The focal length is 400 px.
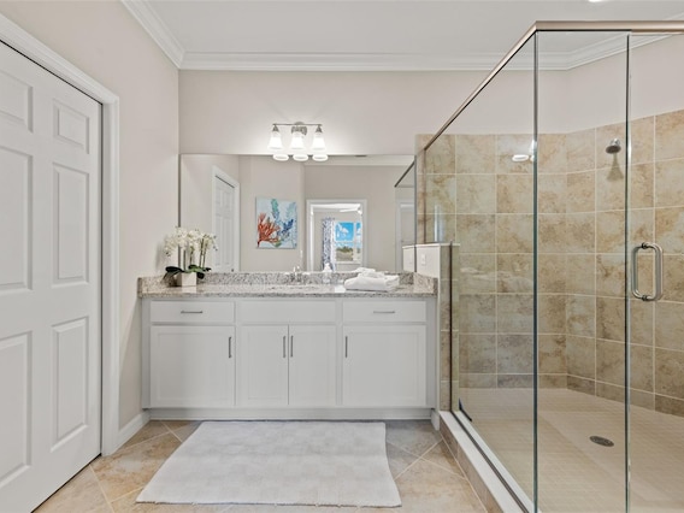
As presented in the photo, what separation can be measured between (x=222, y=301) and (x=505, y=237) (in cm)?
171

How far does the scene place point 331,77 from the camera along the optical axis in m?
3.02

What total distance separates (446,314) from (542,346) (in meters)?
0.85

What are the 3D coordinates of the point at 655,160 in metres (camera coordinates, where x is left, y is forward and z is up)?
(-1.45, 1.87, 0.44)

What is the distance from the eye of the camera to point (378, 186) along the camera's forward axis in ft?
10.0

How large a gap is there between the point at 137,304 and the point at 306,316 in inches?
41.3

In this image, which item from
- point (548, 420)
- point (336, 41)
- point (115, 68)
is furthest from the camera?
point (336, 41)

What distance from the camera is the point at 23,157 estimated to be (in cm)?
159

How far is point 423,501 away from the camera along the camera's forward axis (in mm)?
1763

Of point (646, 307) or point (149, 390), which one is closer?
point (646, 307)

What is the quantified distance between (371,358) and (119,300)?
1534mm

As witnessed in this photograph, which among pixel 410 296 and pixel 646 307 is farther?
pixel 410 296

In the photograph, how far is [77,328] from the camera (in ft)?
6.32

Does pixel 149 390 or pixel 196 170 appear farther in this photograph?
pixel 196 170

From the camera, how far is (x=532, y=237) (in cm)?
157

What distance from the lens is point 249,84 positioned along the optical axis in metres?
3.02

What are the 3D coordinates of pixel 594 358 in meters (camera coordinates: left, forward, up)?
(-1.19, 1.90, -0.48)

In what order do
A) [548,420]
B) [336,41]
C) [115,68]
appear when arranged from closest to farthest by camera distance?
[548,420]
[115,68]
[336,41]

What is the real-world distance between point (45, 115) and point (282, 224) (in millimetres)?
1634

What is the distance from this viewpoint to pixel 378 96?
9.95 ft

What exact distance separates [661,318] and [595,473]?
31.2 inches

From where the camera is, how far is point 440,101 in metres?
3.02

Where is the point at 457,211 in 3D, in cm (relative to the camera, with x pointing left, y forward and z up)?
(-68, 238, 27)
